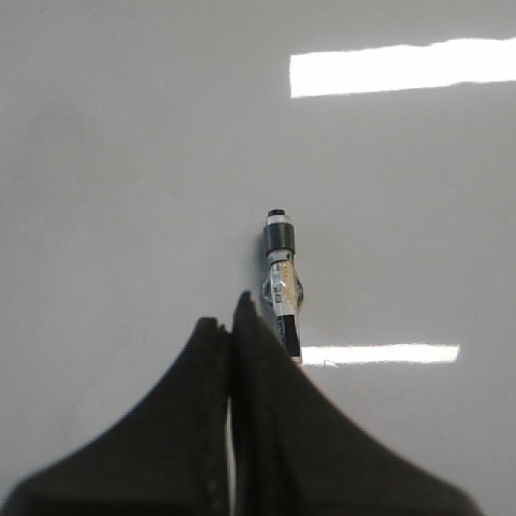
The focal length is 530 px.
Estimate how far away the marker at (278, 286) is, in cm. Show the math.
Actual span ≈ 2.9 cm
Opposite edges: (262, 286), (301, 286)
Span in the image = 301 - 262 = 39 px
Distance = focal length × actual span / span in the image = 530 × 2.9 / 39 = 39.4 cm
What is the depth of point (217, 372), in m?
0.10
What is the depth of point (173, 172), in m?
0.43
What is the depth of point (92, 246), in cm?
41.2
